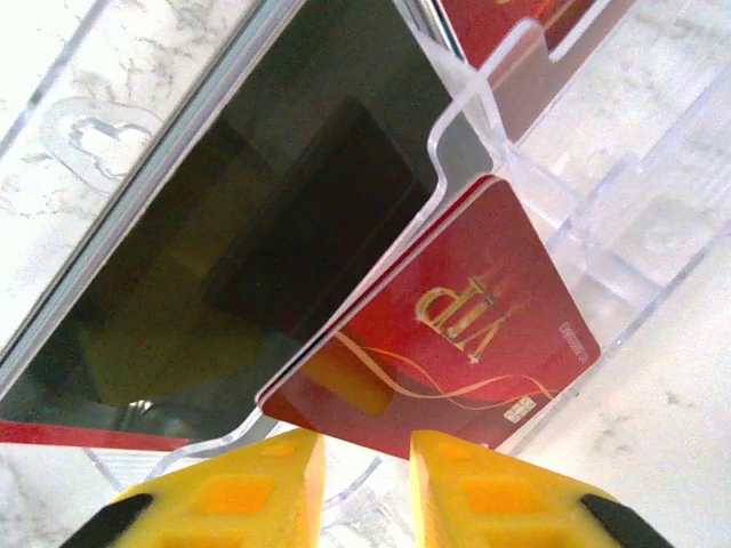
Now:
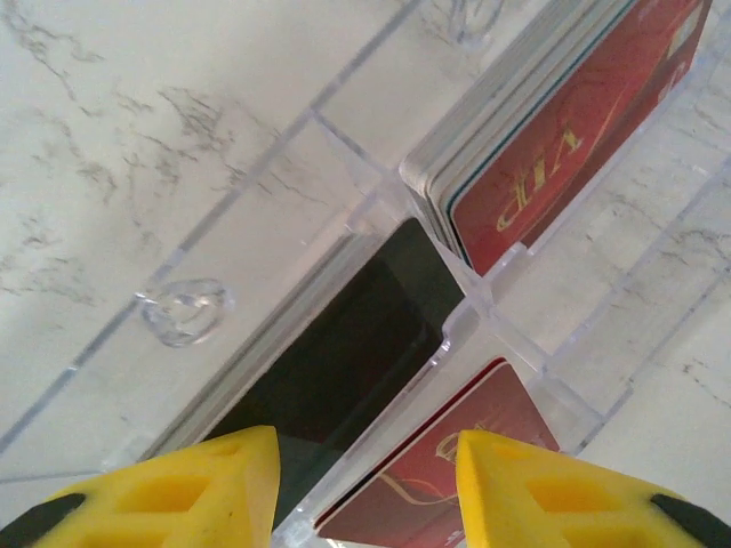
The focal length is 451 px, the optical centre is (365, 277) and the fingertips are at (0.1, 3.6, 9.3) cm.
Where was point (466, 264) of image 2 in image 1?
[456, 57]
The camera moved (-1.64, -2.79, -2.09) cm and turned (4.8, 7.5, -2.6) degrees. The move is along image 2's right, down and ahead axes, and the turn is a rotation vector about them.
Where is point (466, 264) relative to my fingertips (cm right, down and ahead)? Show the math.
Same point in image 1: (456, 57)
Lens distortion: small
Corrected for the turn = (456, 57) rotated by (-4.8, -7.5, 2.6) degrees = (402, 108)
Disparity in y = 108 - 264 = -156 px
Pixels from centre = 108 - 277 = -169 px
Depth = (focal length * move down - pixels from centre * move ahead) / disparity = (451 * (-2.79) - (-169) * (-2.09)) / (-156) = (-1258.29 - 353.21) / (-156) = -1611.5 / (-156) = 10.3 cm
Right of the camera = (x - centre x) * depth / focal length = (466 - 365) * 10.3 / 451 = 2.3 cm
Down from the camera = (y - centre y) * depth / focal length = (264 - 277) * 10.3 / 451 = -0.3 cm
Offset = (right, down, depth) - fingertips = (2.3, -0.3, 10.3) - (0.1, 3.6, 9.3) = (2.2, -3.9, 1.0) cm
If I closed now, would that point be between the fingertips? no
